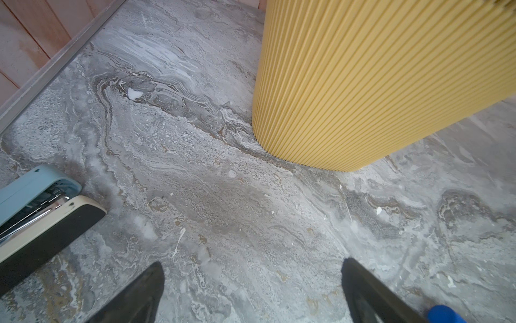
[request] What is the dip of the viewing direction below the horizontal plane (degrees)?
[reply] 61 degrees
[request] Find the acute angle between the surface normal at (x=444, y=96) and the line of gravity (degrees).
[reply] 84 degrees
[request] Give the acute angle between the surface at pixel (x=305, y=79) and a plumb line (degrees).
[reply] 3 degrees
